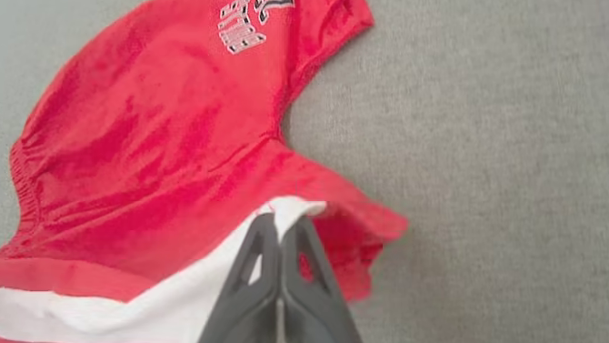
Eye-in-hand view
| the surface at (x=404, y=169) z-depth | 0.25 meters |
| distance from the surface at (x=142, y=100) to the surface at (x=446, y=264) | 0.25 meters |
| distance from camera to the surface at (x=446, y=264) | 0.23 meters |
